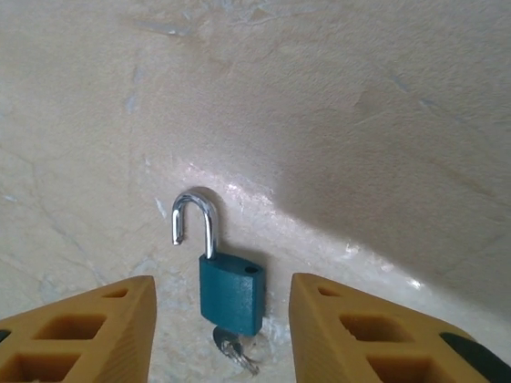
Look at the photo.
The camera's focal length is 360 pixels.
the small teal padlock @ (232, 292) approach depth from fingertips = 0.02 m
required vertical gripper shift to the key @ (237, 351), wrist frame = down by 0.06 m
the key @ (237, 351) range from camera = 0.14 m
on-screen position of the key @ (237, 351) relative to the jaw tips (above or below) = below
